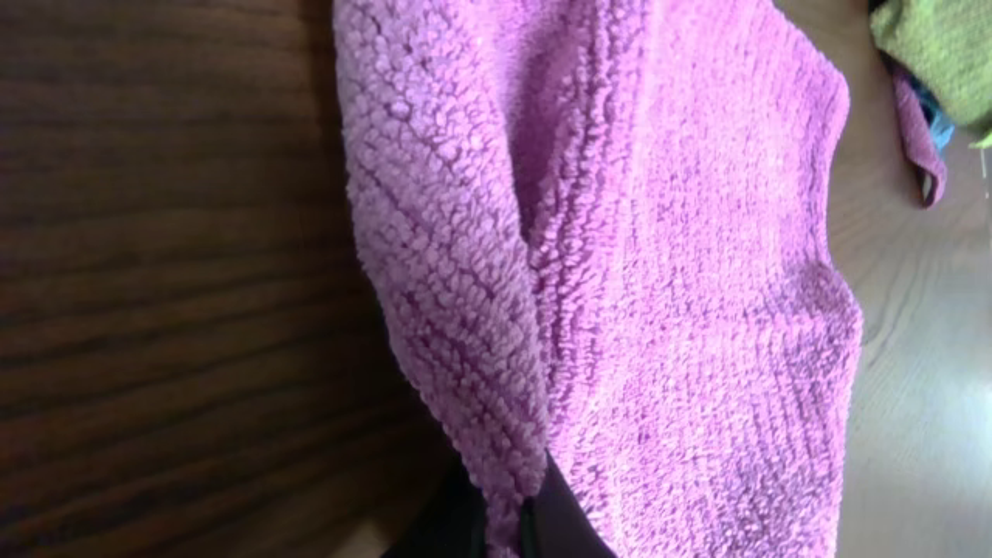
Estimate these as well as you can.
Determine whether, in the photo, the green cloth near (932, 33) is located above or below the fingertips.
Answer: Above
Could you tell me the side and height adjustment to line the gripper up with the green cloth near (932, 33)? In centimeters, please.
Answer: Right 27.1 cm; up 7.3 cm
